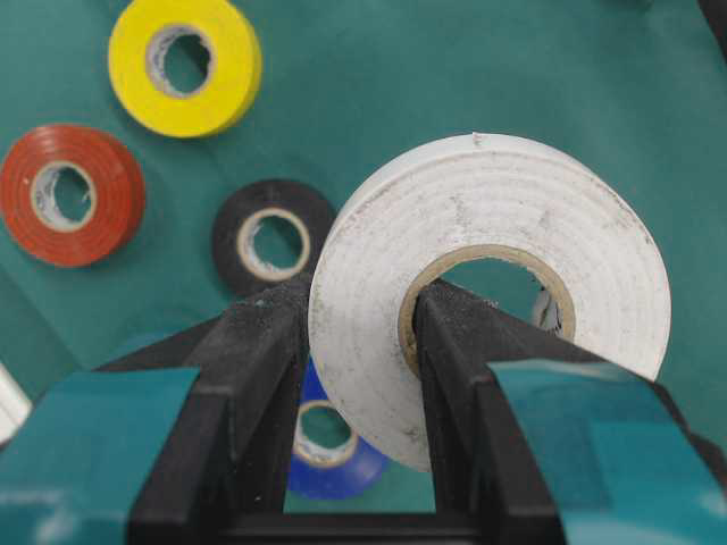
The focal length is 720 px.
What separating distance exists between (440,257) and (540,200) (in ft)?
0.070

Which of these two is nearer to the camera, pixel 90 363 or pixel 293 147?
pixel 293 147

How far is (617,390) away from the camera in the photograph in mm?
89

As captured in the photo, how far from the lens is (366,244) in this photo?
0.139 meters

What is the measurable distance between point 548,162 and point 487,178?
0.011 metres

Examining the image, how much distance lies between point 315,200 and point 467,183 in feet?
0.778

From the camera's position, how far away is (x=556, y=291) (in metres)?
0.139

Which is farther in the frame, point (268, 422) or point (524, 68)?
point (524, 68)

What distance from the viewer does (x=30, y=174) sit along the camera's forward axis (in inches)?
15.01

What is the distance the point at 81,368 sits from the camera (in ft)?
1.361

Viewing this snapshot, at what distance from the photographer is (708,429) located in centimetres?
37.4

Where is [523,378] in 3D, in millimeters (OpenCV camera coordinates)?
(22, 14, 93)

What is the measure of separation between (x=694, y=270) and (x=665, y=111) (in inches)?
3.19

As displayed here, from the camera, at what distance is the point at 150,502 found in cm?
7.0

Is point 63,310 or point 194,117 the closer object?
point 194,117

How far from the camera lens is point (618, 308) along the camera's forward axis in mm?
139

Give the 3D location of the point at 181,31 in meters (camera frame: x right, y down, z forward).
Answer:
(-0.088, -0.120, 0.367)
